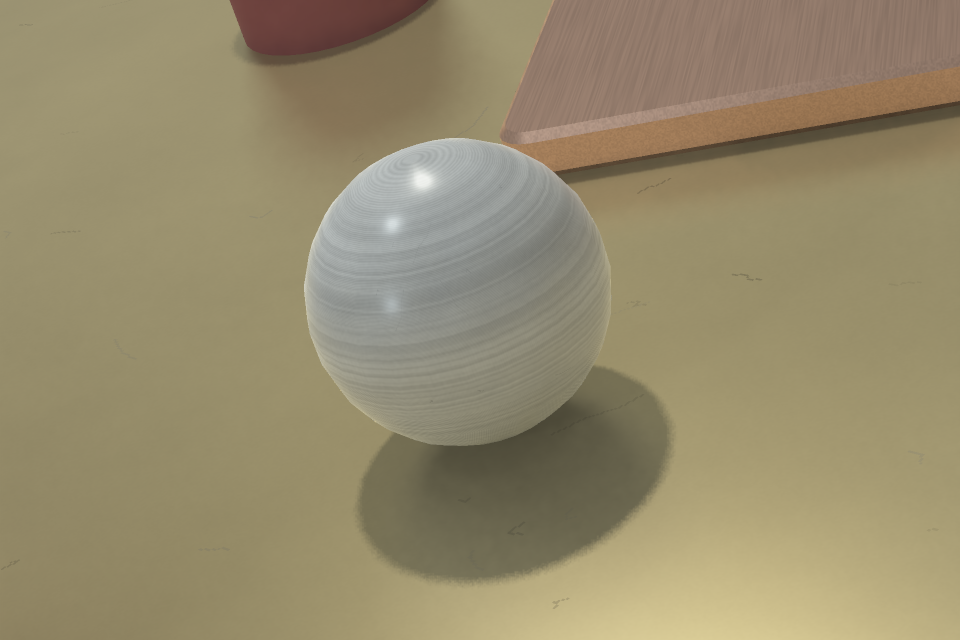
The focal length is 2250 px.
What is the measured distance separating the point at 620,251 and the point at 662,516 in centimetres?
9.9

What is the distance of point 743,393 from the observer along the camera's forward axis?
1.352 feet

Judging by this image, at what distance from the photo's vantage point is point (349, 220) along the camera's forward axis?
0.399 metres

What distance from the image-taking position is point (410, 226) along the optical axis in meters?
0.391

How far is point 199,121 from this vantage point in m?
0.605

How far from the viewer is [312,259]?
0.407 metres

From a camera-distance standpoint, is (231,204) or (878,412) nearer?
(878,412)

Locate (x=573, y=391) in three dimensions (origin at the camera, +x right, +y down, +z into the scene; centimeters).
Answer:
(1.7, 1.3, 41.1)

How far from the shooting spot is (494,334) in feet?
1.278

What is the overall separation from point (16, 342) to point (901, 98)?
0.208 m

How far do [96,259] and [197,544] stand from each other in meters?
0.143

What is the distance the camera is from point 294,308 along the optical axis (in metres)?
0.494

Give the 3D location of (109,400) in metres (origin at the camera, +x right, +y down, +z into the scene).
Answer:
(-0.080, 0.017, 0.483)

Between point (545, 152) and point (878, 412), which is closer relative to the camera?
point (878, 412)

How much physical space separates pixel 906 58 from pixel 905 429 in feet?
0.404

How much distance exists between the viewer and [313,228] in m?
0.527

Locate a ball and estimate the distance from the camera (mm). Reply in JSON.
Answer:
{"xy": [458, 292], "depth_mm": 388}
